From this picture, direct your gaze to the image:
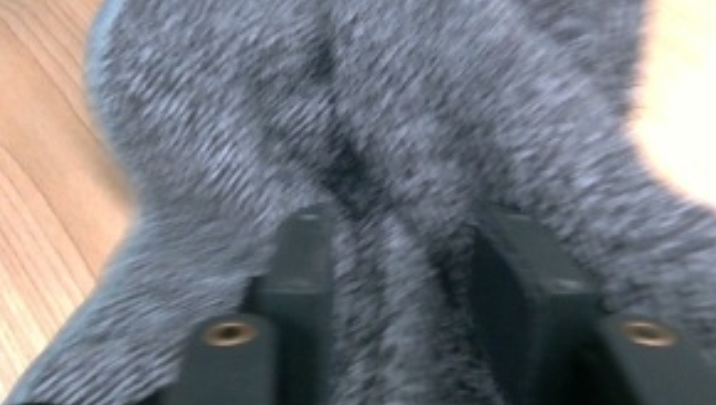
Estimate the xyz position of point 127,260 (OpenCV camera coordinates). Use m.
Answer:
(-0.049, 0.012, 0.115)

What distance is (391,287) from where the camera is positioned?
10.5 cm

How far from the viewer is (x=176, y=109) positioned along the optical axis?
0.145 metres

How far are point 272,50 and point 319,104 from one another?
27 millimetres

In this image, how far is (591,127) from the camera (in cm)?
12.0

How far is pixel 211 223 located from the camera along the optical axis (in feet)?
0.402

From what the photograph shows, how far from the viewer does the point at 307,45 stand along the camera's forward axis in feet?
0.521

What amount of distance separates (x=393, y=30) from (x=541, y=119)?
0.054 metres

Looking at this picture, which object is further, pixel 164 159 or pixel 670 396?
pixel 164 159

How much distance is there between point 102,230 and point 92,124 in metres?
0.032

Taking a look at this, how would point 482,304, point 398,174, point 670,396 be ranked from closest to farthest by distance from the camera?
point 670,396, point 482,304, point 398,174

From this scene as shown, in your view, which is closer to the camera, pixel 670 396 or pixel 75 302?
pixel 670 396

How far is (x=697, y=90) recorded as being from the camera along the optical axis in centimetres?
15.9

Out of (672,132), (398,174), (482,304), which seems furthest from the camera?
(672,132)

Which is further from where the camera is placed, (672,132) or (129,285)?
(672,132)

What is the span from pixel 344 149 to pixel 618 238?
0.222ft

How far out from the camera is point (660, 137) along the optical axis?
150mm

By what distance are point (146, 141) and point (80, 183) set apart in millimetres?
23

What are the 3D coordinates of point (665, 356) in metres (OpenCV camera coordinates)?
(0.037, 0.019, 0.064)

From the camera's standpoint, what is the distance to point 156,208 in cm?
12.8

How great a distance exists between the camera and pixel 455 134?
0.415 ft

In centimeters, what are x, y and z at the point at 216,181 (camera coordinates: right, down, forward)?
(-3.4, -0.5, 13.1)

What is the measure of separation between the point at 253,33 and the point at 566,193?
0.104 metres
